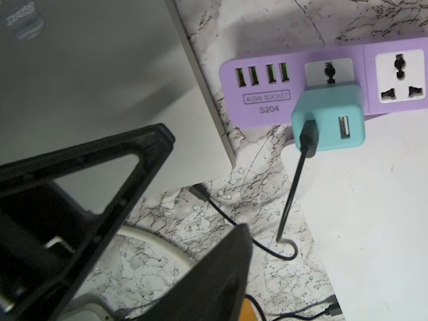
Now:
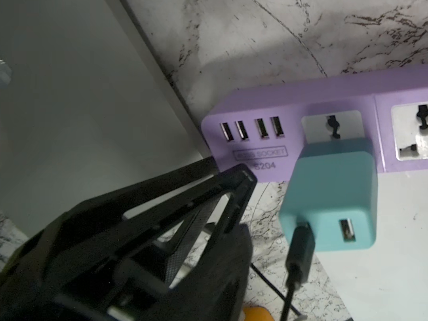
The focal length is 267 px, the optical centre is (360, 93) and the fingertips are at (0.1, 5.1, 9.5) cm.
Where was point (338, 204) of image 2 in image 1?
[338, 104]
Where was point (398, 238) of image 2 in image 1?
[378, 187]
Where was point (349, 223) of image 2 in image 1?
[346, 121]
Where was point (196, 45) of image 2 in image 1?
[217, 11]
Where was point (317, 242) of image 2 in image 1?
[320, 137]
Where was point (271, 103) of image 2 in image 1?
[280, 52]
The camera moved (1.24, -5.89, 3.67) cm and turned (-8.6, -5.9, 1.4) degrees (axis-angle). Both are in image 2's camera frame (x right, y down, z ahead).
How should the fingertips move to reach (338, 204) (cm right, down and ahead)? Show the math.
Same point in image 1: (338, 104)
Lens distortion: small
Corrected for the turn = (338, 104) rotated by (8.6, 5.9, -1.4) degrees = (365, 64)
Disparity in y = 64 - 204 = -140 px
Pixels from centre = 64 - 93 = -29 px
Depth = (focal length × move down - pixels from centre × move ahead) / disparity = (267 × (-5.89) - (-29) × 3.67) / (-140) = (-1572.63 - (-106.43)) / (-140) = -1466.2 / (-140) = 10.5 cm
Right of the camera ≈ -0.9 cm
Down from the camera ≈ 4.1 cm
Offset = (right, down, depth) - fingertips = (-0.9, 4.1, 10.5) - (0.1, 5.1, 9.5) = (-1.0, -1.0, 1.0) cm
If I closed now, would that point be between the fingertips? maybe
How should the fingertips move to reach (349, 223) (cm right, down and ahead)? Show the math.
Same point in image 1: (346, 121)
Lens distortion: small
Corrected for the turn = (346, 121) rotated by (8.6, 5.9, -1.4) degrees = (374, 81)
Disparity in y = 81 - 223 = -142 px
Pixels from centre = 81 - 93 = -12 px
Depth = (focal length × move down - pixels from centre × move ahead) / disparity = (267 × (-5.89) - (-12) × 3.67) / (-142) = (-1572.63 - (-44.04)) / (-142) = -1528.59 / (-142) = 10.8 cm
Right of the camera ≈ -0.4 cm
Down from the camera ≈ 5.0 cm
Offset = (right, down, depth) - fingertips = (-0.4, 5.0, 10.8) - (0.1, 5.1, 9.5) = (-0.5, -0.1, 1.3) cm
If I closed now, would that point be between the fingertips? maybe
